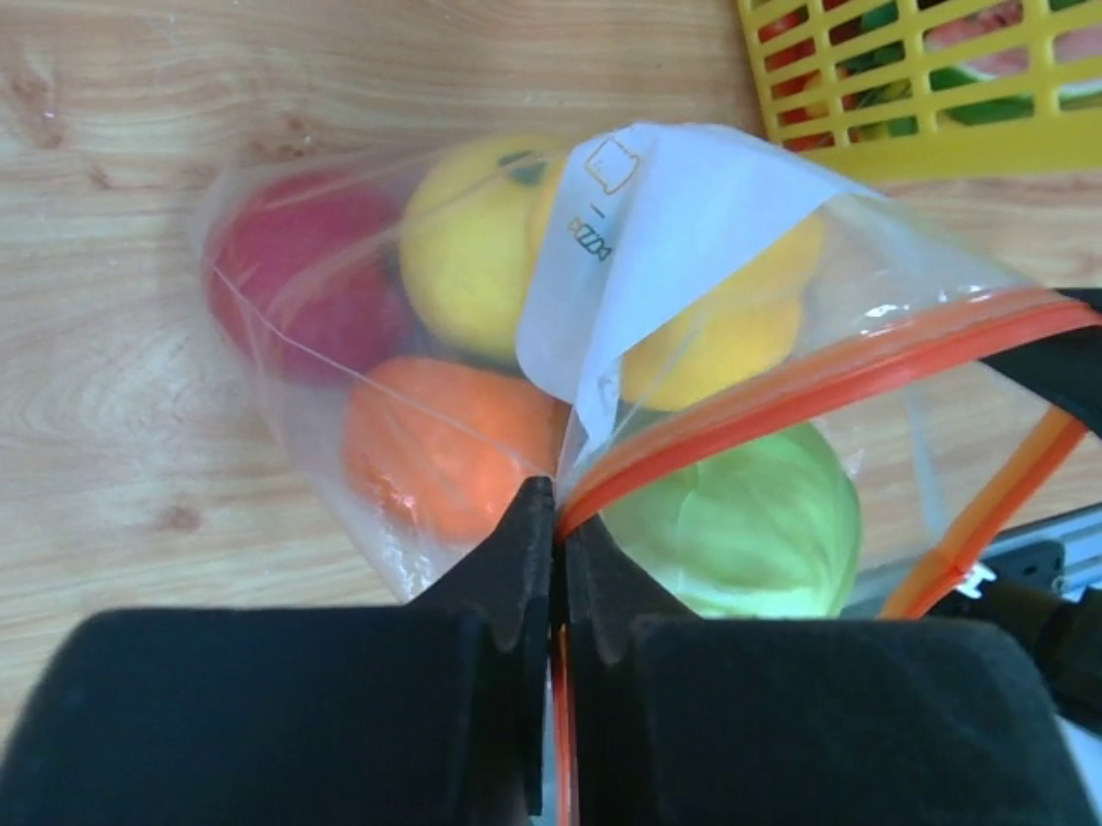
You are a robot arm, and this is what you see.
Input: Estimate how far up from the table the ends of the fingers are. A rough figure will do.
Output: ~19 cm
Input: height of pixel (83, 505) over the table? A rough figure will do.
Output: ~0 cm
